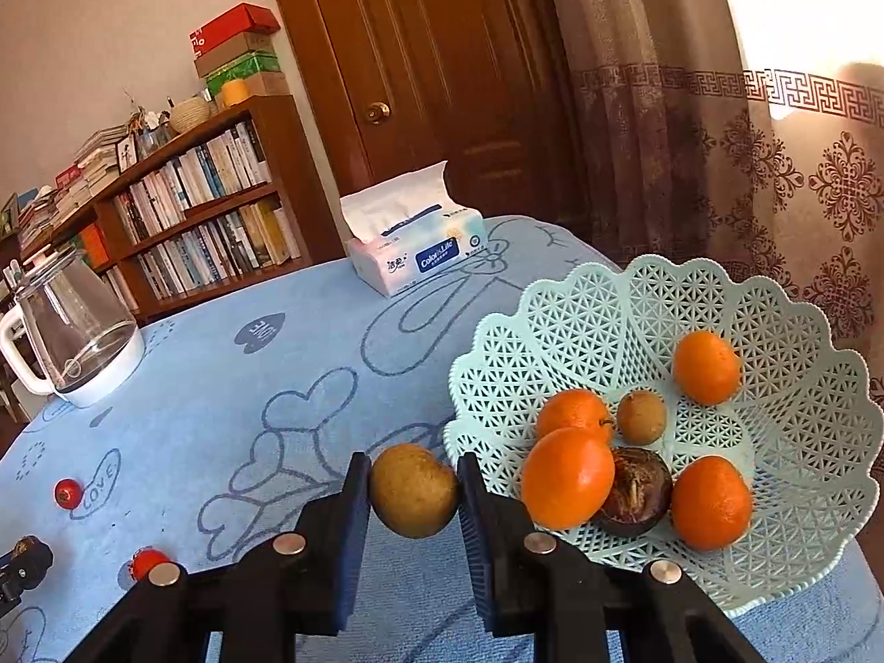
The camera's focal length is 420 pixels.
Width-wise, the small tan-brown fruit comes in at 27 mm.
In this image, the depth of the small tan-brown fruit is roughly 107 mm.
